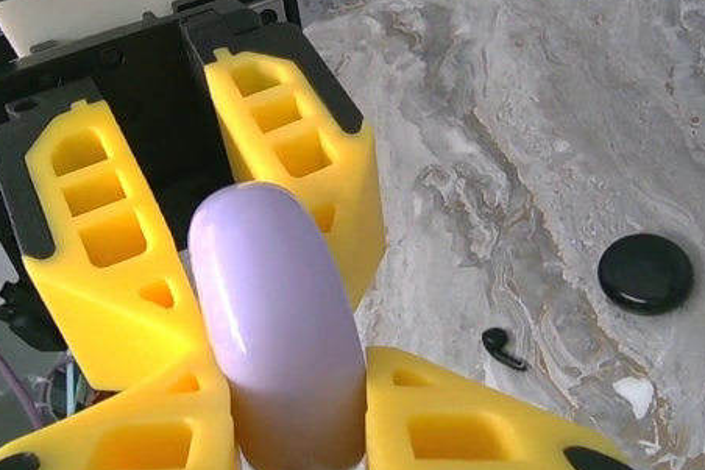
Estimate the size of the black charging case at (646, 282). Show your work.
Actual size: about 4.7 cm
Endpoints: (646, 233), (646, 314)
Size in pixels = 314 - 233 = 81 px
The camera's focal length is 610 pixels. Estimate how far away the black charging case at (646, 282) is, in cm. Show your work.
Distance from the camera = focal length * actual size / size in pixels = 610 * 4.7 / 81 = 35.4 cm
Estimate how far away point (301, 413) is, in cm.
7.5
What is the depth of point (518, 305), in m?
0.395
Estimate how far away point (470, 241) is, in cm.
44.2
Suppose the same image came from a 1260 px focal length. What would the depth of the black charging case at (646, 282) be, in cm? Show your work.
Distance from the camera = focal length * actual size / size in pixels = 1260 * 4.7 / 81 = 73.1 cm
